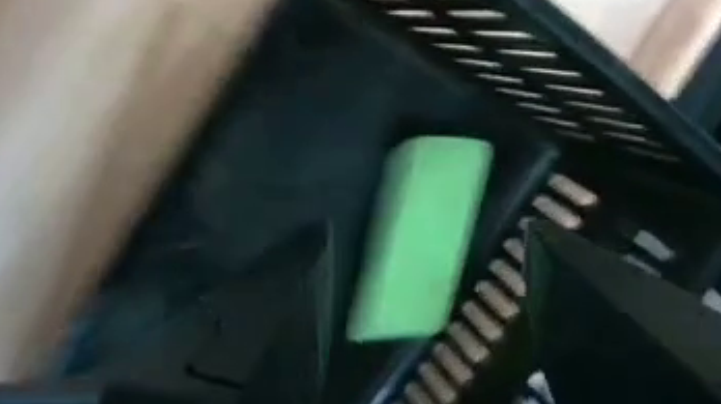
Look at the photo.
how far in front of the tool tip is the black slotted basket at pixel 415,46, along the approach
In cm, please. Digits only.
5.8
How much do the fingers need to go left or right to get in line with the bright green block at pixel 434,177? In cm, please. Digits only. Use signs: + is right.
+0.5
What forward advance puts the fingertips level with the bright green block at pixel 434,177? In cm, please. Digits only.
4.9
